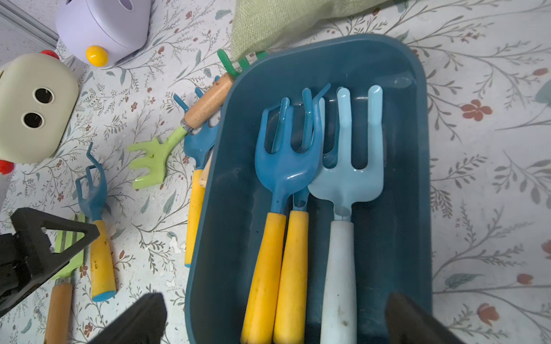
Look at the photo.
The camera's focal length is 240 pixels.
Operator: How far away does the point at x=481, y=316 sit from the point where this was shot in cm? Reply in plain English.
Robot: 16 cm from the camera.
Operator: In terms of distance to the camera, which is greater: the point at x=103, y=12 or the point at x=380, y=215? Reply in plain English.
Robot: The point at x=103, y=12.
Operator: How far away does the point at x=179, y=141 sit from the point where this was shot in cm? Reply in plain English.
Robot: Looks like 33 cm.
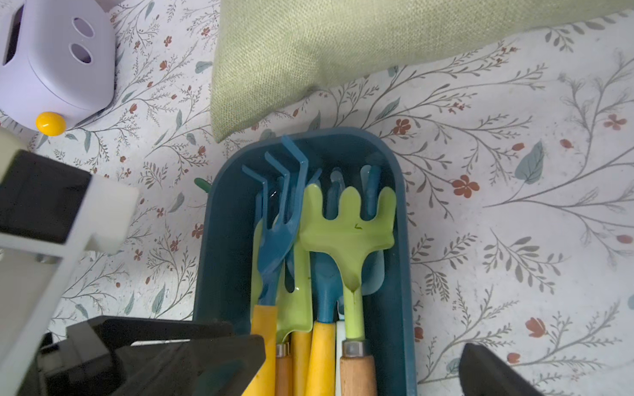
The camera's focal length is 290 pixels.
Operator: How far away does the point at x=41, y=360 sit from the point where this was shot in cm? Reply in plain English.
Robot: 12 cm from the camera.
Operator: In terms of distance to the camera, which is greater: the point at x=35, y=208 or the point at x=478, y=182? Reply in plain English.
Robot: The point at x=478, y=182.
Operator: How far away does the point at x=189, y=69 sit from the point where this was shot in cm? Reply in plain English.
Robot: Looks like 41 cm.
